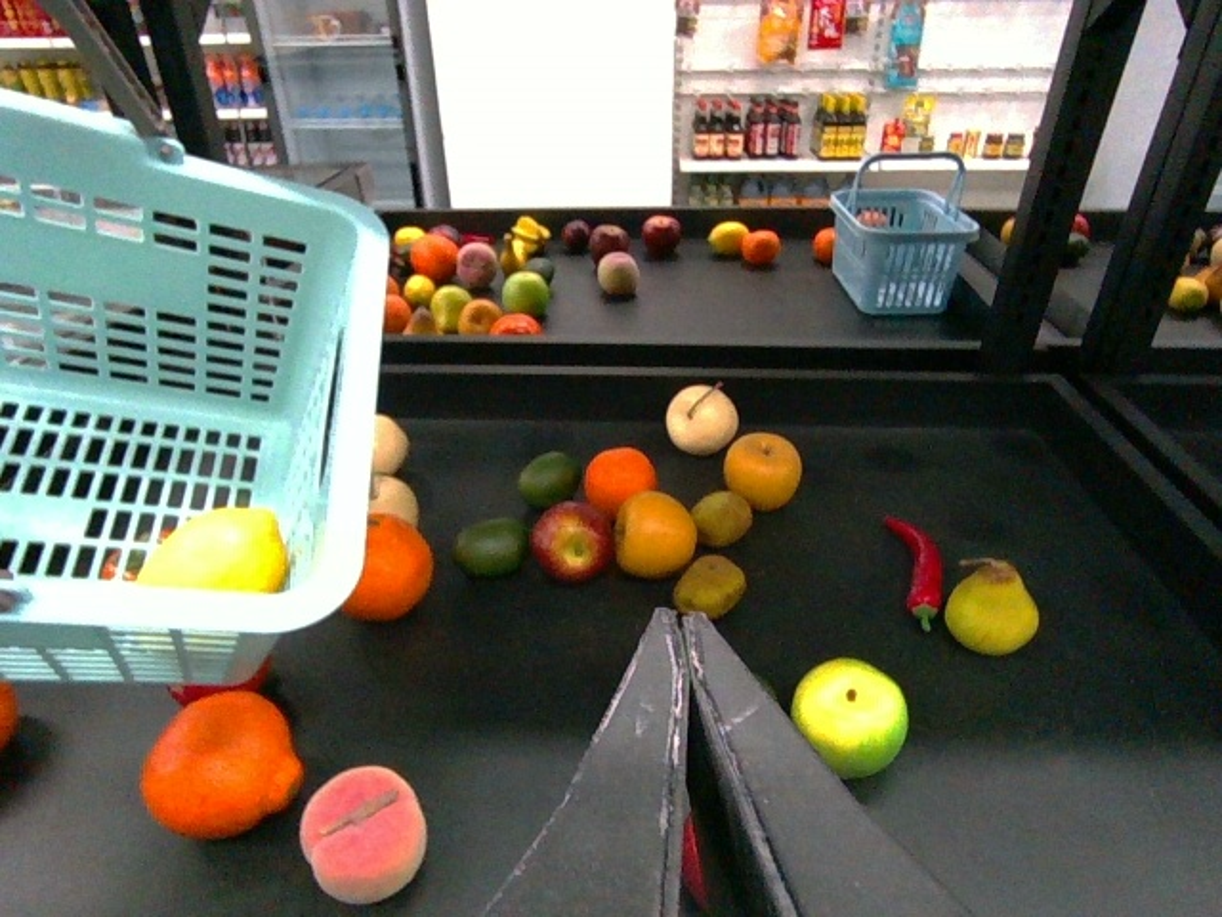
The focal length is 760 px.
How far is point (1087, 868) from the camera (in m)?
0.513
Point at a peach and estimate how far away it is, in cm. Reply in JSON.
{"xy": [363, 820], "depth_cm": 47.4}
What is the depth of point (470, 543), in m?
0.754
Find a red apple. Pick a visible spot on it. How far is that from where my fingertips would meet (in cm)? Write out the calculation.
Where the fingertips would meet: at (670, 638), depth ≈ 10.0 cm
Red apple: at (569, 535), depth ≈ 72.7 cm
Forward = object depth - fingertip depth = 72.7 - 10.0 = 62.7 cm
Right of the fingertips ≈ -4.7 cm
Down from the fingertips ≈ 4.2 cm
Distance = sqrt(forward^2 + right^2 + down^2) = sqrt(62.7^2 + (-4.7)^2 + 4.2^2) = 63.0 cm
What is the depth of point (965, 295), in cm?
137.5
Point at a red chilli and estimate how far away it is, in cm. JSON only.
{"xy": [927, 558], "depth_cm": 74.8}
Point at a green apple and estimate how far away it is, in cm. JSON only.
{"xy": [850, 711], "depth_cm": 55.4}
